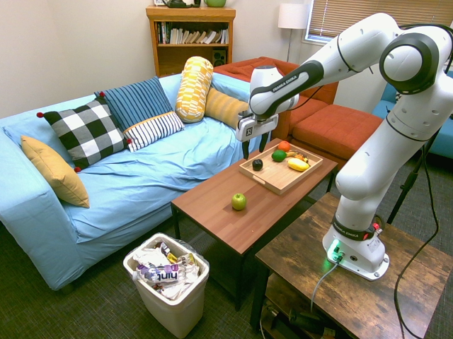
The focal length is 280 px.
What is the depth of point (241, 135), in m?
1.011
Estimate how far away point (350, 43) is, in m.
0.677
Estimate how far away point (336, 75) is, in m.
0.740
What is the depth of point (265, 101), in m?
0.843
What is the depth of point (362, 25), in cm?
65.6
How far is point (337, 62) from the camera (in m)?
0.716
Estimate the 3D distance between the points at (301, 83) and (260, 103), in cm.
13.8
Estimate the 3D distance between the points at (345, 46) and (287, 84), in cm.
17.1
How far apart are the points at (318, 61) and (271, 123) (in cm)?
38.6
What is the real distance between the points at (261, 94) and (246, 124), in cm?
16.7
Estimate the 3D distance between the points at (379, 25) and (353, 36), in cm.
5.5
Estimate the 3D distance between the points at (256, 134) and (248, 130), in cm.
5.5
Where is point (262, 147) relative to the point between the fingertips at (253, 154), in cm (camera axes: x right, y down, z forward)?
3.5, -2.9, 0.8
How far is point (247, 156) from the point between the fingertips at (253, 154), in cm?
5.1
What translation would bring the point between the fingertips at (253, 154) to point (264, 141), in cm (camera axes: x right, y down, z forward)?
4.2, -5.1, -1.0
